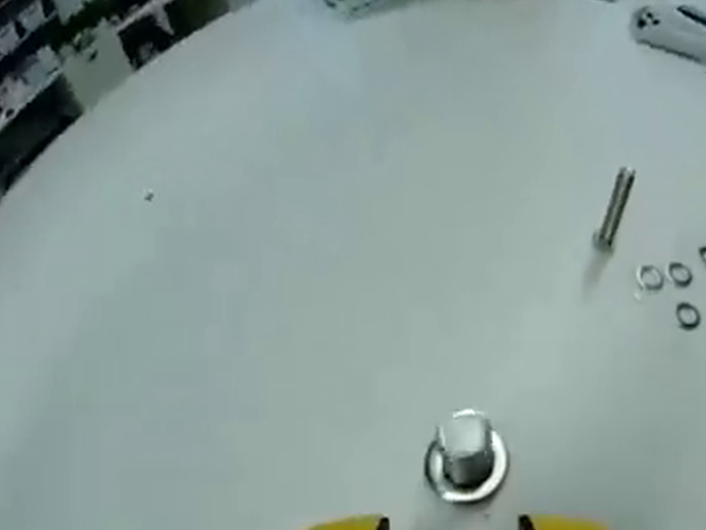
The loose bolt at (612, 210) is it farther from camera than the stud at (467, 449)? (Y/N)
Y
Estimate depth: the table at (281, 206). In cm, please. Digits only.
32.6
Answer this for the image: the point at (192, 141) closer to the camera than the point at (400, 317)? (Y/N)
N
